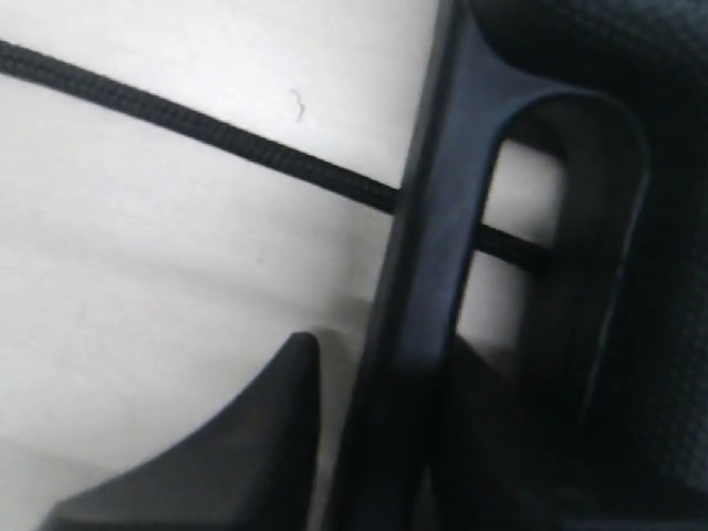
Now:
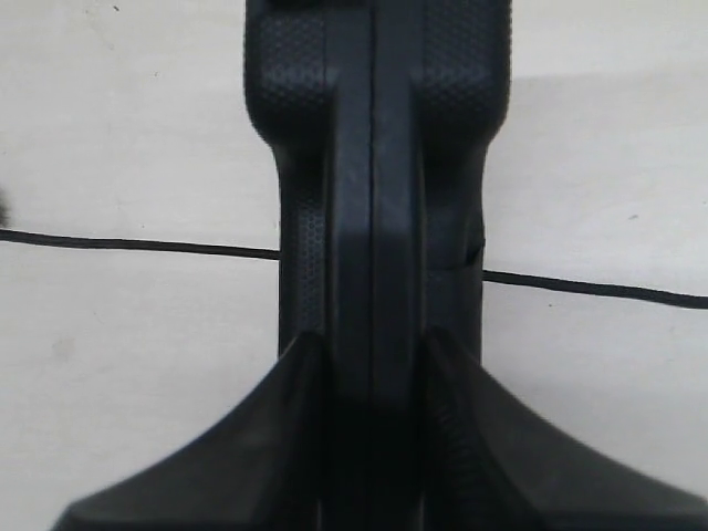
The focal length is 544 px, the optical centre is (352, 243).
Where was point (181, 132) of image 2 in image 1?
out of view
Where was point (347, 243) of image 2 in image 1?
moved
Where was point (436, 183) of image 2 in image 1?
moved
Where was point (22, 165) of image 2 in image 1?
out of view
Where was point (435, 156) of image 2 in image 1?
moved
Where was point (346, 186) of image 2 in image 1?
moved
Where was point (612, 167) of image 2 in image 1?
out of view
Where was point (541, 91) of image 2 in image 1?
out of view
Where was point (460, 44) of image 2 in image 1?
out of view
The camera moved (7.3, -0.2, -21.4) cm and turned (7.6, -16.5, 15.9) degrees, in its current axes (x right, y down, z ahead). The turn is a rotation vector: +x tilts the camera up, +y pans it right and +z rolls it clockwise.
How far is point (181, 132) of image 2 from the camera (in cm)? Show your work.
In image 1: out of view, so can't triangulate
Depth ≈ 36.3 cm
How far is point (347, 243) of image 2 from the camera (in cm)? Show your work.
In image 1: it moved, so can't triangulate
Depth ≈ 10.7 cm
